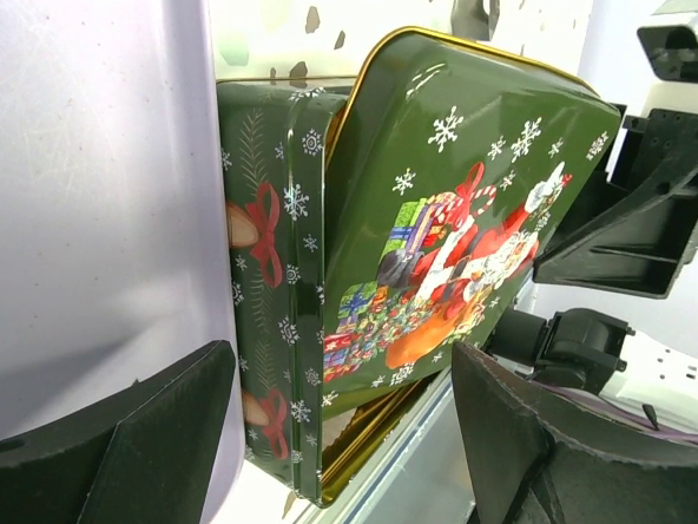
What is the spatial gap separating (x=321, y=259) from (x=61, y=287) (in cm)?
7.3

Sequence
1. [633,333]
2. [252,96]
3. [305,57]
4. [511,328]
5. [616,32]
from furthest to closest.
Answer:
[616,32] → [511,328] → [633,333] → [305,57] → [252,96]

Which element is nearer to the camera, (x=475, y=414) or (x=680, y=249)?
(x=475, y=414)

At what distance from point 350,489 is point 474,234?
0.821ft

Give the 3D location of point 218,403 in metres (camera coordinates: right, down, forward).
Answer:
(-0.037, 0.040, 0.131)

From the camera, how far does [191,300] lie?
6.74 inches

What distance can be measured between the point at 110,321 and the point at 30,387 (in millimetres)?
27

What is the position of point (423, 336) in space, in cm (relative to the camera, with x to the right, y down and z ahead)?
(3.5, 3.5, 21.5)

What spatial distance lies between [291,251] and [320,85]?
9.2 centimetres

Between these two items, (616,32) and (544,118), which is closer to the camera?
(544,118)

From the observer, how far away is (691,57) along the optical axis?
0.253m

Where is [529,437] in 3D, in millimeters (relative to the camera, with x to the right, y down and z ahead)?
(32, 31, 79)

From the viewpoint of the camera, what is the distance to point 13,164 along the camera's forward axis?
0.114 metres

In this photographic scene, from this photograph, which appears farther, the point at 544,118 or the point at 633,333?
the point at 633,333

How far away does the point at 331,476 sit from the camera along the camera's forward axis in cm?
19.9

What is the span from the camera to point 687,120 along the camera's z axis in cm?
23.8

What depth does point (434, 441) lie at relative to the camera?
20.20 inches

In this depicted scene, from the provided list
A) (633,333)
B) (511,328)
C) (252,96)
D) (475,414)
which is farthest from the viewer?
(511,328)

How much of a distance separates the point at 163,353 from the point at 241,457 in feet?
0.220

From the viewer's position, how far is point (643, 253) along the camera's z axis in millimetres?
260

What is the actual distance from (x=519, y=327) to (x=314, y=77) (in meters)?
0.433

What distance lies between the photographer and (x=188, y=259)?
0.165 metres

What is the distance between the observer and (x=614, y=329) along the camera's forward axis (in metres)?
0.485
